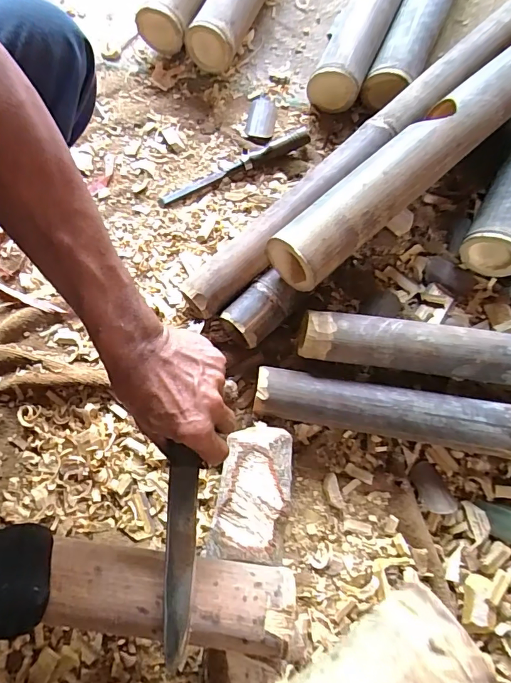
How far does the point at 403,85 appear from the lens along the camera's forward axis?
608 mm

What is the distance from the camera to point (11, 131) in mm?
250

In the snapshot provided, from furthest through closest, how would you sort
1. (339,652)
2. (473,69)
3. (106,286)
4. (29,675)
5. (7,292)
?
(473,69) > (7,292) > (29,675) > (106,286) > (339,652)

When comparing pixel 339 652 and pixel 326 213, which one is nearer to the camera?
pixel 339 652

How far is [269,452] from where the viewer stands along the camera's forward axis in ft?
1.545

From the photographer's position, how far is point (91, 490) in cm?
48.7

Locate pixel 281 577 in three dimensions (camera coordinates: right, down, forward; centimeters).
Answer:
(2.1, 21.4, 40.7)

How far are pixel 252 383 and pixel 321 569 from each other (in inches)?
8.64

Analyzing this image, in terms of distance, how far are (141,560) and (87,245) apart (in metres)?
0.292

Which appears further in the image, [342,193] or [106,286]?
[342,193]

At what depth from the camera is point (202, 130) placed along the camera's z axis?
2.066ft

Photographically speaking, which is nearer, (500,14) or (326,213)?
(326,213)

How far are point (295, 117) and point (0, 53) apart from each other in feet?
1.626

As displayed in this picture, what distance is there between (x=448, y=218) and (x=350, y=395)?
0.322 meters

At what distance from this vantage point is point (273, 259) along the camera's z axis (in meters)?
0.504

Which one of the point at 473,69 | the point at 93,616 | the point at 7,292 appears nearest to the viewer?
the point at 93,616

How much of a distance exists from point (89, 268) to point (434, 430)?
1.310 feet

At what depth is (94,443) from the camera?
19.33 inches

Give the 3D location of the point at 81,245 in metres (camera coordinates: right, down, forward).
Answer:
(-0.129, -0.071, 0.299)

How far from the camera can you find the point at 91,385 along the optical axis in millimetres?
511

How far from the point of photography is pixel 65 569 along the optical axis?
38.2 cm

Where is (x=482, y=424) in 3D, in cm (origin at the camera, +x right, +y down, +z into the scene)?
(24.1, 8.7, 49.9)

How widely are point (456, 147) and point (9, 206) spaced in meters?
0.494
